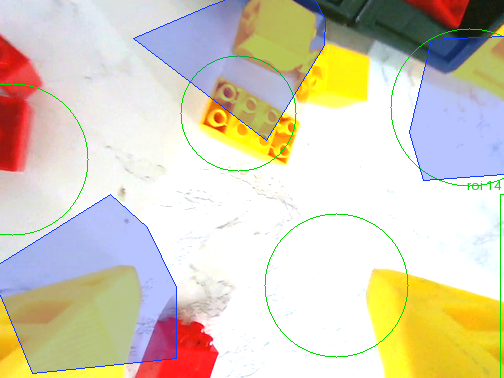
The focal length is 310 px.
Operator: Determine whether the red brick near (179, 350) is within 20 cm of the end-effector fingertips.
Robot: yep
